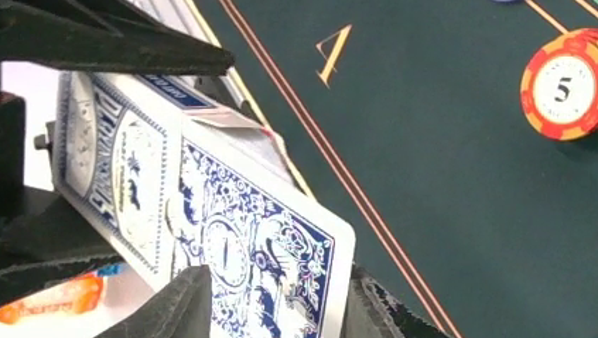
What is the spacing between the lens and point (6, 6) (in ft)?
0.54

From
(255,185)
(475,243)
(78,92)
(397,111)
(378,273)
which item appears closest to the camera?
(255,185)

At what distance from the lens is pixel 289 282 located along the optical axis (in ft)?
0.49

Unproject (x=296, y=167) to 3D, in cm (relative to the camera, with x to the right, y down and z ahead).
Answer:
(-0.3, -0.1, 44.3)

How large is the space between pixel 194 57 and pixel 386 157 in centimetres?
18.4

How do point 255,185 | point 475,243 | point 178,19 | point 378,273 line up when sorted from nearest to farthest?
point 255,185, point 475,243, point 378,273, point 178,19

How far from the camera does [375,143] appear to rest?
371 millimetres

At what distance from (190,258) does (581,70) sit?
0.544 feet

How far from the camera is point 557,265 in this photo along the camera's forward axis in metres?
0.27

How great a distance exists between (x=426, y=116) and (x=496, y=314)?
0.356ft

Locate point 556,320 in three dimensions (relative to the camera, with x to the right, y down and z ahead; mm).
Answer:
(115, 68, 274)

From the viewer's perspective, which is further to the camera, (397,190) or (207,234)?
(397,190)

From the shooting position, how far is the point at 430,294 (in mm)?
340

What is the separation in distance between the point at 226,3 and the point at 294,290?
409mm

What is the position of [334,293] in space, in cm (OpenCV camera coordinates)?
(0.8, 2.8, 13.9)

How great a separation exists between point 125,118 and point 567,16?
0.613 ft

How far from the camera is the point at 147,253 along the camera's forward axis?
198mm

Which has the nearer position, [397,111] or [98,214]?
[98,214]

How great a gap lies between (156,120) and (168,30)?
5.1cm

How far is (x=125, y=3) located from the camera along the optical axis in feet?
0.71

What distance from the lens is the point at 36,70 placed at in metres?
0.68

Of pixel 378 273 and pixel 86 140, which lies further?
pixel 378 273

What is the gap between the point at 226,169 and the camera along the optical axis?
0.529ft
